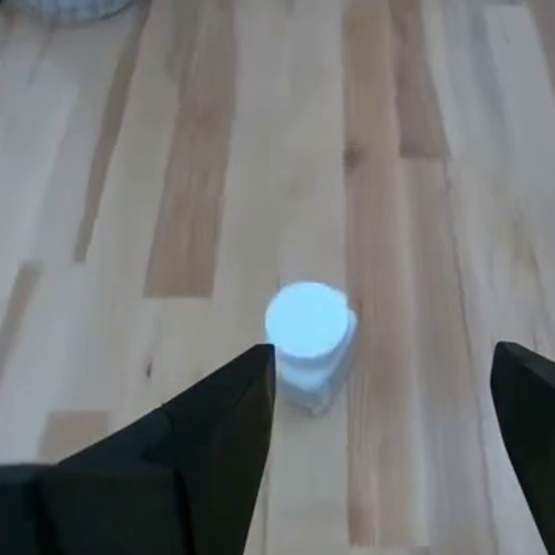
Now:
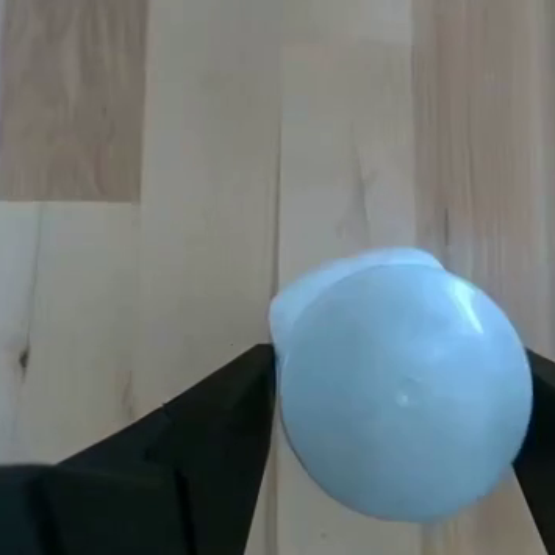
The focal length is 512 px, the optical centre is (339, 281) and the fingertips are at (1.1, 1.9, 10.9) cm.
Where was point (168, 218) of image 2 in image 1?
[224, 304]
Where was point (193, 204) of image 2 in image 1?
[236, 297]
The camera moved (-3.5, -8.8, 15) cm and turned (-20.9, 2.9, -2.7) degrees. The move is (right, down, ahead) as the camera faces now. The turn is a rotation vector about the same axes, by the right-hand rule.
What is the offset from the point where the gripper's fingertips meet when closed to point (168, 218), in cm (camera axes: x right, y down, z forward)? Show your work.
Match in image 1: (224, 304)
Lens distortion: small
Corrected for the turn = (224, 304) rotated by (20.9, -2.9, 2.7) degrees = (193, 104)
Shift in y = 104 - 218 = -114 px
Pixels from centre = 104 - 281 = -177 px
Depth = (focal length · move down - pixels from centre · move ahead) / shift = (512 · (-8.8) - (-177) · 15) / (-114) = (-4505.6 - (-2655)) / (-114) = -1850.6 / (-114) = 16.2 cm
Right of the camera = (x - centre x) · depth / focal length = (168 - 339) · 16.2 / 512 = -5.4 cm
Down from the camera = (y - centre y) · depth / focal length = (218 - 281) · 16.2 / 512 = -2.0 cm
Offset = (right, down, depth) - fingertips = (-5.4, -2.0, 16.2) - (1.1, 1.9, 10.9) = (-6.5, -3.9, 5.3) cm
Between the fingers? no
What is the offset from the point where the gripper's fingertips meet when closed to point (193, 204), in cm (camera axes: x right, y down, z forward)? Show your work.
Match in image 1: (236, 297)
Lens distortion: small
Corrected for the turn = (236, 297) rotated by (20.9, -2.9, 2.7) degrees = (205, 97)
Shift in y = 97 - 204 = -107 px
Pixels from centre = 97 - 281 = -184 px
Depth = (focal length · move down - pixels from centre · move ahead) / shift = (512 · (-8.8) - (-184) · 15) / (-107) = (-4505.6 - (-2760)) / (-107) = -1745.6 / (-107) = 16.3 cm
Right of the camera = (x - centre x) · depth / focal length = (193 - 339) · 16.3 / 512 = -4.6 cm
Down from the camera = (y - centre y) · depth / focal length = (204 - 281) · 16.3 / 512 = -2.5 cm
Offset = (right, down, depth) - fingertips = (-4.6, -2.5, 16.3) - (1.1, 1.9, 10.9) = (-5.7, -4.4, 5.4) cm
Between the fingers? no
